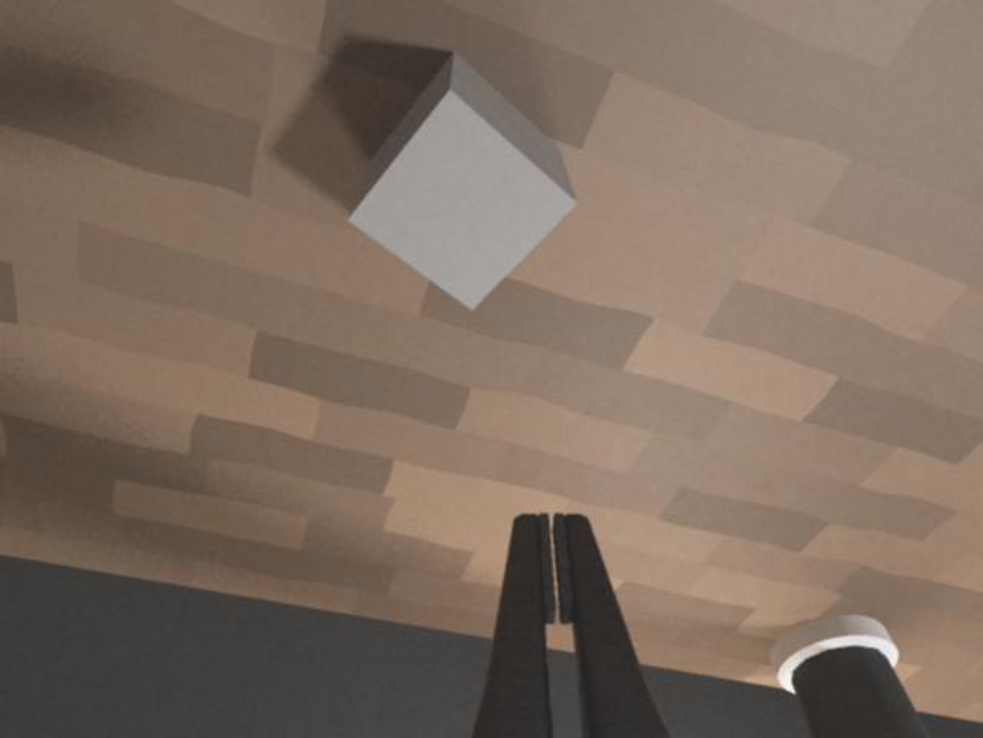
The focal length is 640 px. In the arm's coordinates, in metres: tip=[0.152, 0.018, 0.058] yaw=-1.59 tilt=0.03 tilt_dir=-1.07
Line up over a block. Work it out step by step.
Block: at (463, 186)
Spot straight below the gripper: (512, 207)
Error right in the picture ≈ -0.017 m
Error up in the picture ≈ 0.008 m
Picture right, in the arm's axes = (cos(yaw), sin(yaw)) = (cos(-1.59), sin(-1.59)) = (-0.019, -1.000)
Picture up, in the arm's axes = (-sin(yaw), cos(yaw)) = (1.000, -0.019)
Move = error right × picture right + error up × picture up = -0.017 × (-0.019, -1.000) + 0.008 × (1.000, -0.019) = (0.008, 0.017) m
New position = tip + move = (0.152, 0.018) + (0.008, 0.017) = (0.160, 0.035) m
Distance to move = √(0.008² + 0.017²) = 0.019 m
Lined up already (within 0.02 m)? 0.019 < 0.02, so yes
